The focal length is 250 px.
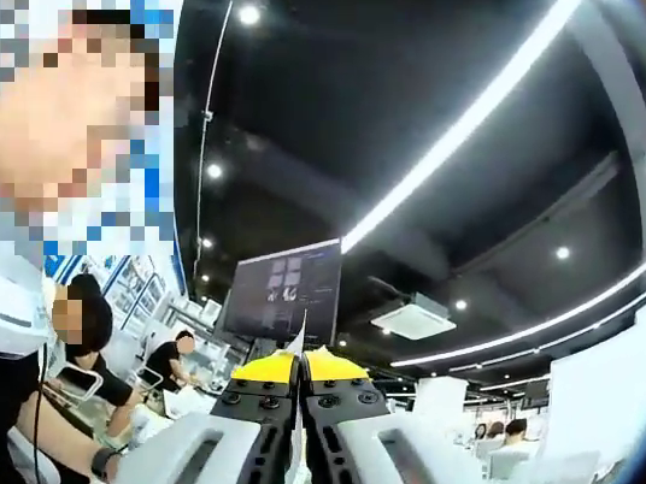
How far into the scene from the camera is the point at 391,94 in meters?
1.75

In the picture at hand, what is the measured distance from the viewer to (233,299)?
109.1 centimetres

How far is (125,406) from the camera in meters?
1.06

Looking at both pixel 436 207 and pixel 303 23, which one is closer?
pixel 303 23

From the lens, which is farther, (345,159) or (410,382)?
(410,382)

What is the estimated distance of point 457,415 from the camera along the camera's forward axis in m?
4.55

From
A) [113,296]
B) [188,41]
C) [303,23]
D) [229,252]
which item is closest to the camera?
[188,41]

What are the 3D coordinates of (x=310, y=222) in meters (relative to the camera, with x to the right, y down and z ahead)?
(-0.150, -0.237, 3.020)

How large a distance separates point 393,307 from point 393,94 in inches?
102.46

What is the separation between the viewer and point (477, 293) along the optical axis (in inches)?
117.06

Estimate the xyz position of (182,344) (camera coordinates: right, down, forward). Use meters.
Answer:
(-1.615, 1.223, 2.460)

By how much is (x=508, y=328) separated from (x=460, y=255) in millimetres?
2021

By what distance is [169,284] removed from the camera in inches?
152.31

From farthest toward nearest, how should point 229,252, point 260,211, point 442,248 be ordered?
point 229,252 → point 260,211 → point 442,248

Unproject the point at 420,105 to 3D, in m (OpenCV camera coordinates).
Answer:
(0.817, -1.106, 1.750)

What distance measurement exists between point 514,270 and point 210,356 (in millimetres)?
5125

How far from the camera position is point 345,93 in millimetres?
1843

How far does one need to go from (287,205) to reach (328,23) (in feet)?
6.64

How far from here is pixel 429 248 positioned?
2.77 m

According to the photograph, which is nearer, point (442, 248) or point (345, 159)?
point (345, 159)

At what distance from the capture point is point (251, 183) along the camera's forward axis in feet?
9.24

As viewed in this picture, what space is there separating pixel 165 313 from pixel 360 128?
473.0 centimetres

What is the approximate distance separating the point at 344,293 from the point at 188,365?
10.321 feet
